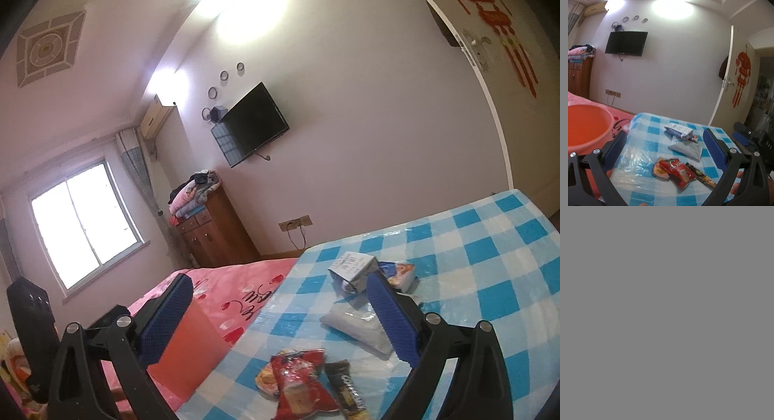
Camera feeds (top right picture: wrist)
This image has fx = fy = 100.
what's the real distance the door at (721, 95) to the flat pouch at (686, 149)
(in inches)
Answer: 41.8 inches
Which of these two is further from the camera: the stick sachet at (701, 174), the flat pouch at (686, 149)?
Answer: The flat pouch
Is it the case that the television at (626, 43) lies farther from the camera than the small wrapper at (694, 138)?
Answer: Yes
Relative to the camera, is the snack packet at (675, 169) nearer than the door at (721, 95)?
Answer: Yes
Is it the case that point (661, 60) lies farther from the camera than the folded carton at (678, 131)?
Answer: Yes
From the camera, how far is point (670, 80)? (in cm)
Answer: 150.9 centimeters
